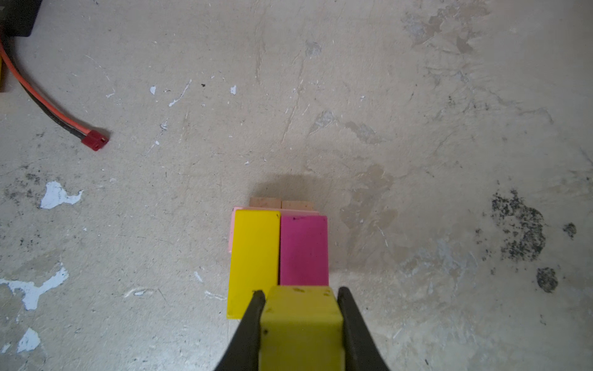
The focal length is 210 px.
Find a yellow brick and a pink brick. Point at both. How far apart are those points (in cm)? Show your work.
Yellow brick: pixel (256, 238), depth ≈ 12.6 cm
Pink brick: pixel (303, 231), depth ≈ 12.8 cm
Difference in the image plane ≈ 2.9 cm
Depth difference = 12.8 − 12.6 = 0.2 cm
Straight-line distance = √(difference in the image plane² + depth difference²) = √(2.9² + 0.2²) = 2.9 cm
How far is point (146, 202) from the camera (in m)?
0.170
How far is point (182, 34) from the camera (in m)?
0.200
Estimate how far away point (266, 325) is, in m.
0.070
